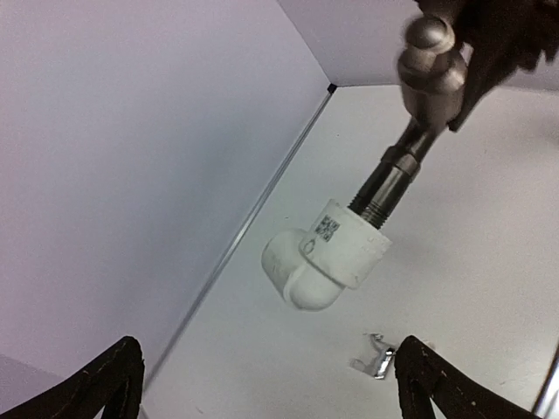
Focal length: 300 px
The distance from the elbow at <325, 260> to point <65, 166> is 58.5 centimetres.
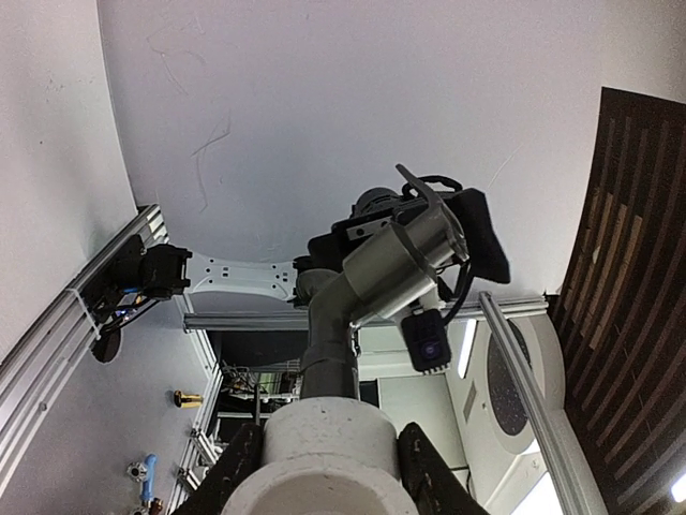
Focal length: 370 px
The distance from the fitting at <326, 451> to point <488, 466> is 481.2 centimetres.
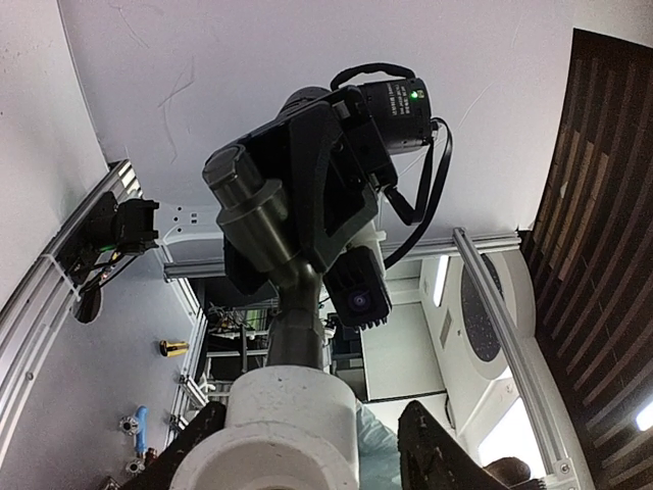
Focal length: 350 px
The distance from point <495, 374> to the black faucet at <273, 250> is 342.1 centimetres.
